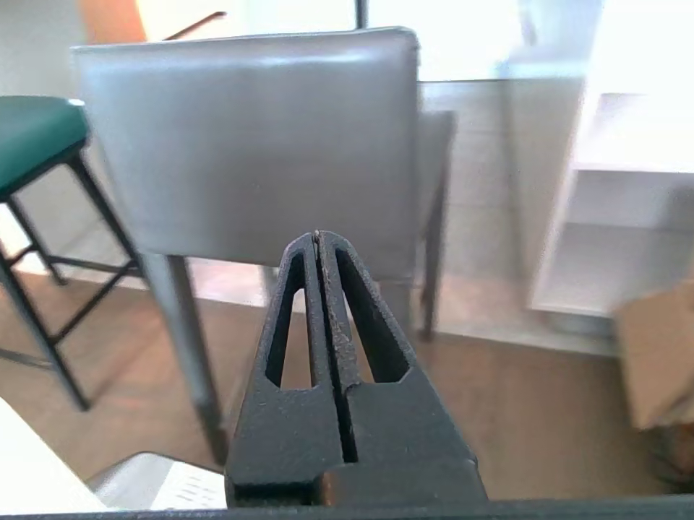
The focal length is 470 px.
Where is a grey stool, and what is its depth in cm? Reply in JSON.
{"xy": [266, 132], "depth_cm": 45.5}
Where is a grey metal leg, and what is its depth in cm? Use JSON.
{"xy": [163, 268], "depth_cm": 65.6}
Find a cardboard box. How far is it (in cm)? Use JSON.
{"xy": [680, 370], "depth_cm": 73.4}
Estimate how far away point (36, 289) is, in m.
1.534
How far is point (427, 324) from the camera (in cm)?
109.0
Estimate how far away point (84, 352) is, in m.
1.274
